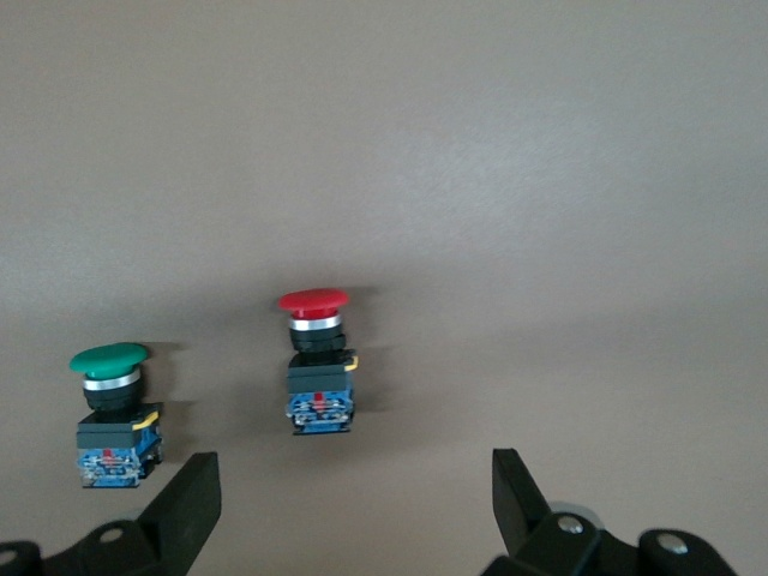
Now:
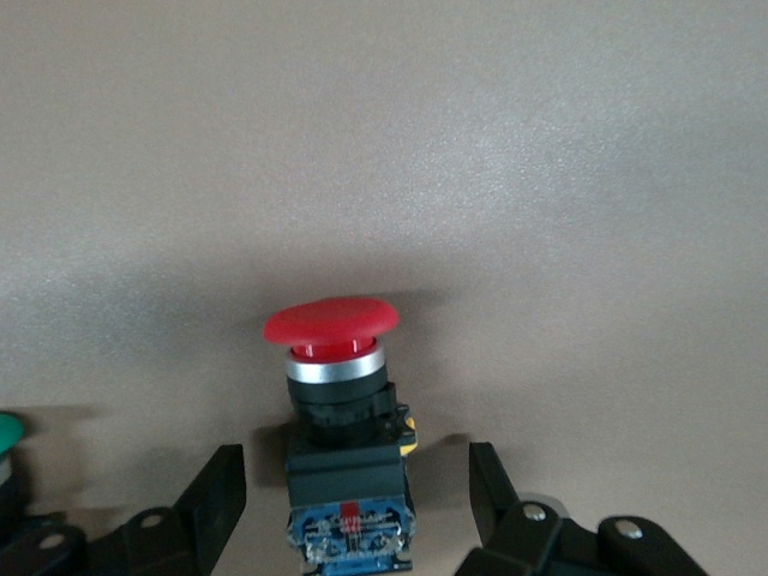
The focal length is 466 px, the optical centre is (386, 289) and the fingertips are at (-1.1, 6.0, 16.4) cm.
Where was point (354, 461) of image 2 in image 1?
[321, 372]
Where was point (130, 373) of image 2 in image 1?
[202, 326]
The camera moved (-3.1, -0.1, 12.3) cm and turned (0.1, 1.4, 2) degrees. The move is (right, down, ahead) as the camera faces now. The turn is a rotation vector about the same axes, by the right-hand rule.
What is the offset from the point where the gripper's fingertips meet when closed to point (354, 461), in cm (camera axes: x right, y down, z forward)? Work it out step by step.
Same point in image 1: (321, 372)
Lens distortion: small
Corrected for the turn = (321, 372) rotated by (-0.1, -1.4, -2) degrees = (312, 376)
Disparity in y = 376 - 461 = -85 px
Pixels from centre = 376 - 289 = 87 px
Depth = (focal length * move down - pixels from centre * move ahead) / disparity = (466 * (-0.1) - 87 * 12.3) / (-85) = (-46.6 - 1070.1) / (-85) = -1116.7 / (-85) = 13.1 cm
Right of the camera = (x - centre x) * depth / focal length = (354 - 386) * 13.1 / 466 = -0.9 cm
Down from the camera = (y - centre y) * depth / focal length = (461 - 289) * 13.1 / 466 = 4.8 cm
Offset = (right, down, depth) - fingertips = (-0.9, 4.8, 13.1) - (-1.1, 6.0, 16.4) = (0.2, -1.2, -3.3) cm
Would closing now pinch that exact spot? maybe
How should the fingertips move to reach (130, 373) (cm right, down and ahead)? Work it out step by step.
Same point in image 1: (202, 326)
Lens distortion: small
Corrected for the turn = (202, 326) rotated by (-0.1, -1.4, -2) degrees = (190, 334)
Disparity in x = 190 - 130 = 60 px
Pixels from centre = 190 - 386 = -196 px
Depth = (focal length * move right - pixels from centre * move ahead) / disparity = (466 * (-3.1) - (-196) * 12.3) / 60 = (-1444.6 - (-2410.8)) / 60 = 966.2 / 60 = 16.1 cm
Right of the camera = (x - centre x) * depth / focal length = (130 - 386) * 16.1 / 466 = -8.8 cm
Down from the camera = (y - centre y) * depth / focal length = (373 - 289) * 16.1 / 466 = 2.9 cm
Offset = (right, down, depth) - fingertips = (-8.8, 2.9, 16.1) - (-1.1, 6.0, 16.4) = (-7.7, -3.1, -0.3) cm
Would closing now pinch that exact spot? no
